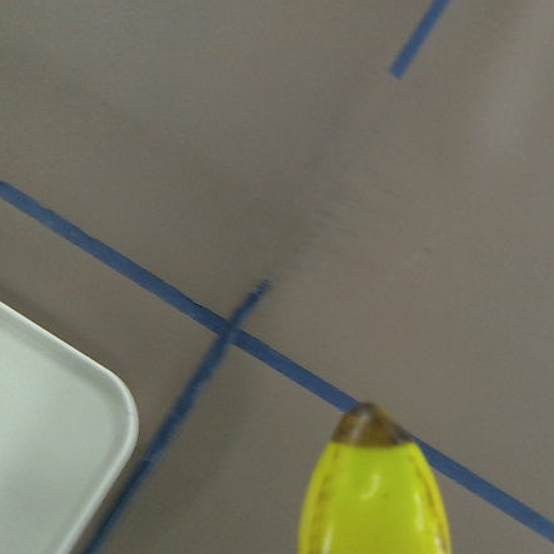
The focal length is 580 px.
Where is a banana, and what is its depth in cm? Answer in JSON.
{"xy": [373, 524], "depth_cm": 11.2}
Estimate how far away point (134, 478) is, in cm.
32.1
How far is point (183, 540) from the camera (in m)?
0.316
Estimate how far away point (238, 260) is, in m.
0.355
